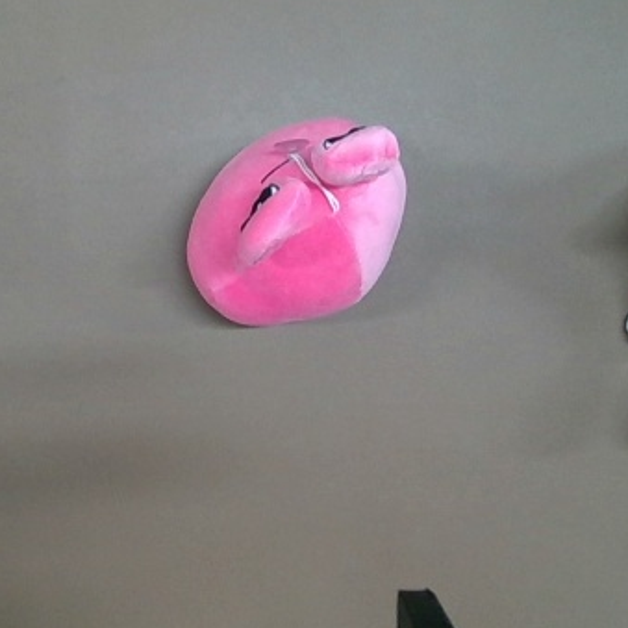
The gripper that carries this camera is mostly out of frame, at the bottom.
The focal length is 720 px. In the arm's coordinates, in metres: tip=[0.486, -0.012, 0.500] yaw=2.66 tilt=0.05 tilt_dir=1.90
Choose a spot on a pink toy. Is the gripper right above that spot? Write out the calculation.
Pink toy: at (293, 232)
Spot straight below the gripper: (197, 325)
Gap right in the image: about 0.070 m
Gap up in the image: about 0.084 m
Image right, in the arm's axes = (cos(yaw), sin(yaw)) = (cos(2.66), sin(2.66)) = (-0.886, 0.463)
Image up, in the arm's axes = (-sin(yaw), cos(yaw)) = (-0.463, -0.886)
Move = gap right * image right + gap up * image up = 0.070 * (-0.886, 0.463) + 0.084 * (-0.463, -0.886) = (-0.101, -0.042) m
Target = tip + move = (0.486, -0.012) + (-0.101, -0.042) = (0.385, -0.054) m
Distance to move = sqrt((-0.101)^2 + (-0.042)^2) = 0.109 m
Lined up (within 0.02 m)? 0.109 >= 0.02, so no
